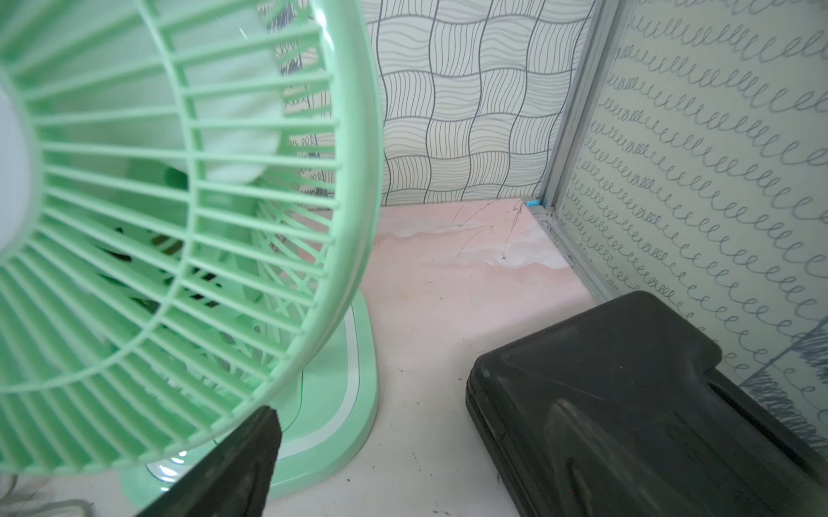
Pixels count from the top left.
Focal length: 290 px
After the wrist spins the camera 360 degrees about its viewing axis, where does the black case located at 613,424 appear, left or right?

right

Which way, left or right, should you tell someone standing in front of the camera and facing it to turn so the black case located at 613,424 is straight ahead?

left

